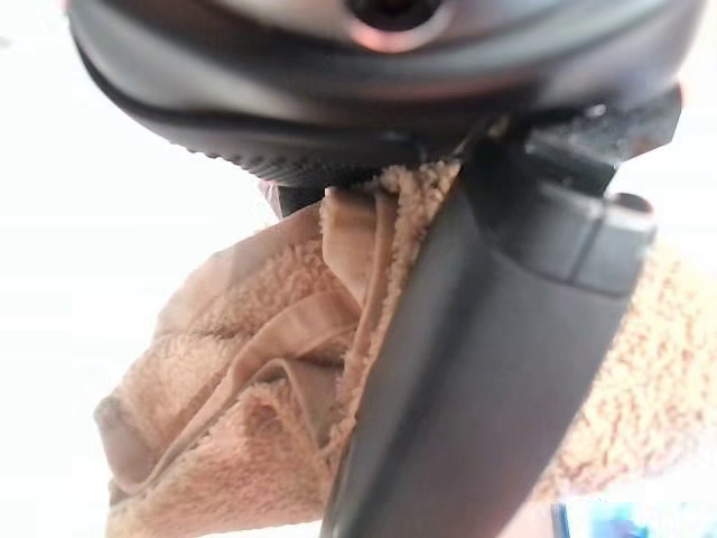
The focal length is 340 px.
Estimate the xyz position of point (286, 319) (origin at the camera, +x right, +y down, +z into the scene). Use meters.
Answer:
(-0.022, 0.009, 0.086)

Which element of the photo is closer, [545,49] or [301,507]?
[545,49]

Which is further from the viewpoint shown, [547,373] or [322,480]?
[322,480]

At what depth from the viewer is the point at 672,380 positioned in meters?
0.073

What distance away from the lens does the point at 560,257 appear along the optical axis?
5.4 centimetres

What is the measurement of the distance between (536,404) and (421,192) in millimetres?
46

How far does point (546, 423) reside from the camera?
0.208 feet

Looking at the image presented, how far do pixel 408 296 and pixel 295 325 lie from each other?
1.28 inches

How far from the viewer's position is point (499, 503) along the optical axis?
7.0cm

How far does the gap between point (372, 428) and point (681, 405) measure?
2.69 inches

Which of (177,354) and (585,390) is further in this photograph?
(177,354)

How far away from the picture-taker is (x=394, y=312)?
73mm

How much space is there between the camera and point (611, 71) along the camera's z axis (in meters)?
0.047

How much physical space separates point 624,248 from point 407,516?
0.067 metres

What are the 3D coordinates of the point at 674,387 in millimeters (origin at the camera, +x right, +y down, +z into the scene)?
(65, 23, 73)

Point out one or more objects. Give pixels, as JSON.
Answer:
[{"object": "tan terry cloth", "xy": [257, 404]}]

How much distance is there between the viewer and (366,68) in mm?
48

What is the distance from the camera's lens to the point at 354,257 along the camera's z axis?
79 mm
